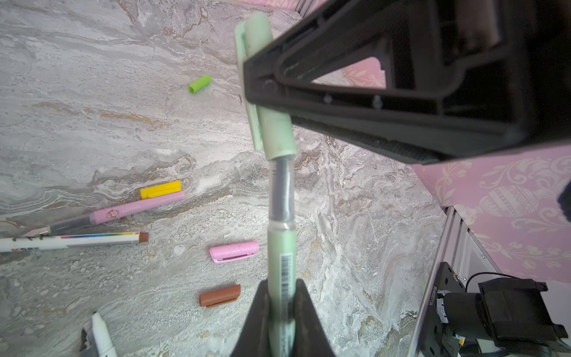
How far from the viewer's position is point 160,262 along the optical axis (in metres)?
0.21

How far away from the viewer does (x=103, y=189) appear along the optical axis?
209 millimetres

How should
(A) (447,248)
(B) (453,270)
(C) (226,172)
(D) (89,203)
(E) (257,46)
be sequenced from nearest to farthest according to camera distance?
1. (E) (257,46)
2. (D) (89,203)
3. (C) (226,172)
4. (B) (453,270)
5. (A) (447,248)

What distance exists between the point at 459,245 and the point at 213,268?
600mm

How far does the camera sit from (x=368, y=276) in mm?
330

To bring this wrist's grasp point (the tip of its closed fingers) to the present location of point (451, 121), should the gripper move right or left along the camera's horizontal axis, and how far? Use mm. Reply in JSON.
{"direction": "right", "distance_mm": 43}

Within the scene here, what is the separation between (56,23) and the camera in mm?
255

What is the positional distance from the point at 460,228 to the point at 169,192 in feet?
2.33

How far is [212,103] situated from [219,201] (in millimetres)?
153

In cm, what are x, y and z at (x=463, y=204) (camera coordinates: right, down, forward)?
(50.8, 7.8, 56.6)

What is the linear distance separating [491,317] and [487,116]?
1.354ft

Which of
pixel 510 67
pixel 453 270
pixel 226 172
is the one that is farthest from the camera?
pixel 453 270

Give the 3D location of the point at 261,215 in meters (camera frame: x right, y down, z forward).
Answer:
(-0.031, 0.054, 0.283)

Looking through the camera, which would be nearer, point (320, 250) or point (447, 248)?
point (320, 250)

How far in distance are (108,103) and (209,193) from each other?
0.16 metres

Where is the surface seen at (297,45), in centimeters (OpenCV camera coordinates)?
(0.5, -4.2, 7.0)

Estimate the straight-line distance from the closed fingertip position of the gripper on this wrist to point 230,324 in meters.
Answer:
0.17

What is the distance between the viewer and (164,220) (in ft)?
0.74

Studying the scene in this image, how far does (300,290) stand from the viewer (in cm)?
8.3

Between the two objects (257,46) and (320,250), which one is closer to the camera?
(257,46)

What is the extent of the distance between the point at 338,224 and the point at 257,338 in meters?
0.30

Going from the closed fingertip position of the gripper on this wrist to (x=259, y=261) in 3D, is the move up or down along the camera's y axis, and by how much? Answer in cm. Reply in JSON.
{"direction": "down", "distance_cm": 5.2}

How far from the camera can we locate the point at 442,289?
393 mm

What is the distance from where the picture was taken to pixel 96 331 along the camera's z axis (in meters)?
0.16

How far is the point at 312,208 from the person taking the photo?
33.1cm

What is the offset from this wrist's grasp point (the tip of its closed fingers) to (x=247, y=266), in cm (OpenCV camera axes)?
(-4.4, 5.4, 15.2)

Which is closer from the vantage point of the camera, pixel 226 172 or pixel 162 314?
pixel 162 314
